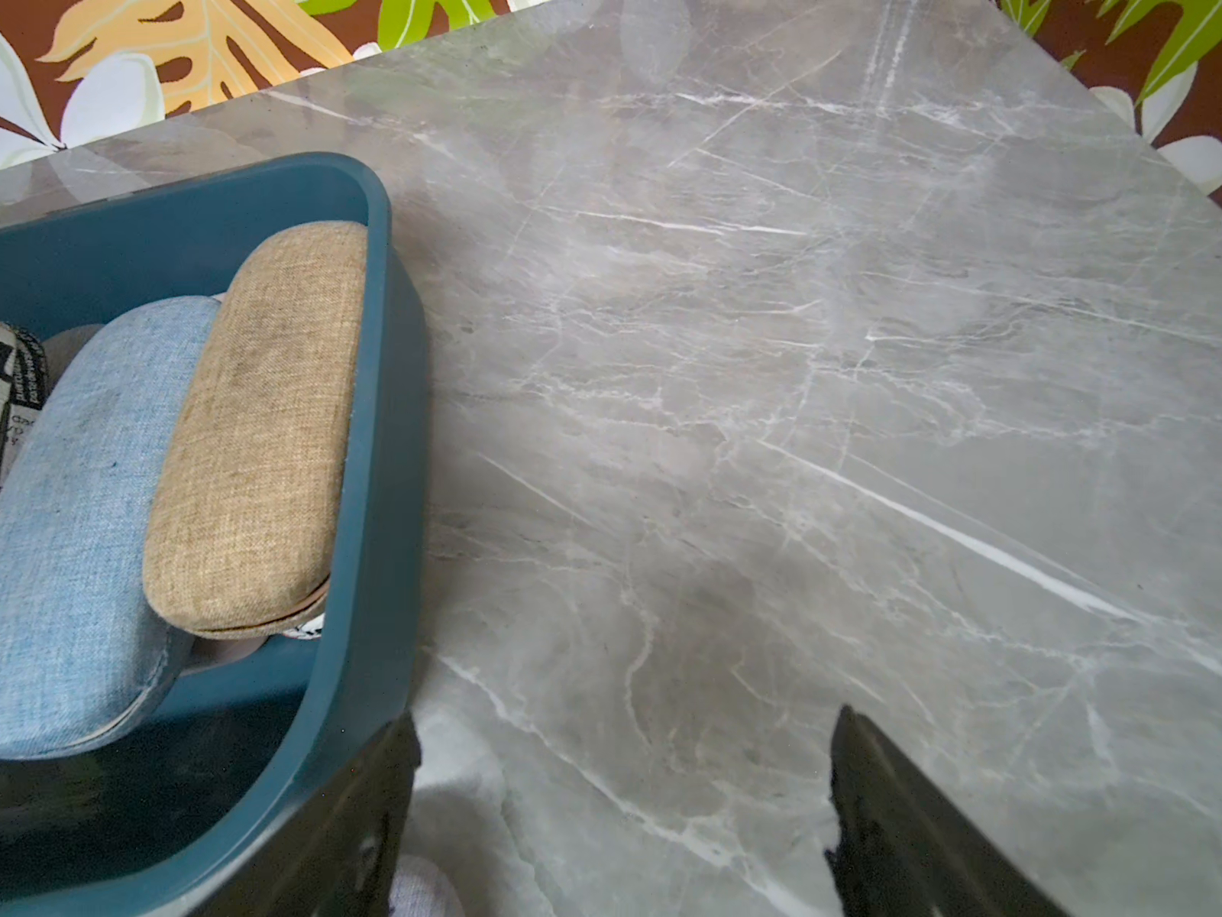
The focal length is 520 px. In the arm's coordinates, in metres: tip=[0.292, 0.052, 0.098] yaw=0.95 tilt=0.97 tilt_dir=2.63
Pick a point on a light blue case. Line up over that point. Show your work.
Light blue case: pixel (57, 663)
Going straight down, the gripper lands at: (655, 754)
Offset right in the image ~ -0.161 m
Offset up in the image ~ 0.019 m
Image right, in the arm's axes = (cos(yaw), sin(yaw)) = (cos(0.95), sin(0.95)) = (0.582, 0.813)
Image up, in the arm's axes = (-sin(yaw), cos(yaw)) = (-0.813, 0.582)
Move = offset right * image right + offset up * image up = -0.161 * (0.582, 0.813) + 0.019 * (-0.813, 0.582) = (-0.109, -0.120) m
Goal = tip + move = (0.292, 0.052) + (-0.109, -0.120) = (0.183, -0.068) m
Distance to move = sqrt((-0.109)**2 + (-0.120)**2) = 0.162 m
Lined up to begin with (within 0.02 m)? 0.162 >= 0.02, so no
